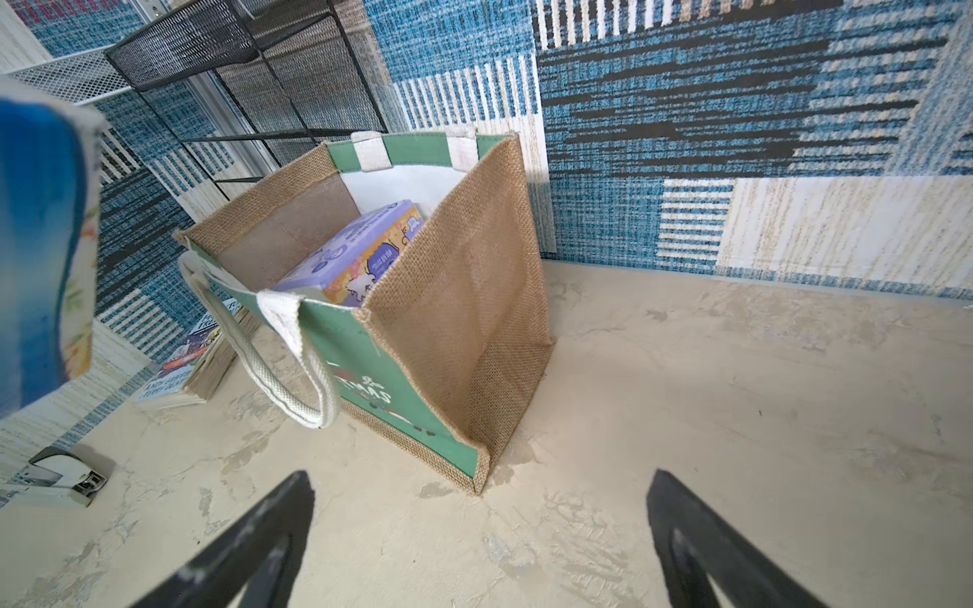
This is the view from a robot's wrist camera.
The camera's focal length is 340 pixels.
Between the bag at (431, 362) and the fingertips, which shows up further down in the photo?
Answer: The fingertips
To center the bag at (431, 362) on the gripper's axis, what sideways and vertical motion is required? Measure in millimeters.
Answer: left by 36, then down by 50
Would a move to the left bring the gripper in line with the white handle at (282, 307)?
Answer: Yes
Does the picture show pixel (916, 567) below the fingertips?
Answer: Yes
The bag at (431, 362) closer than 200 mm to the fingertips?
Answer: Yes
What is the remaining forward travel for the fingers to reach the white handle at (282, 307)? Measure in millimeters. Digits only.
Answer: 103
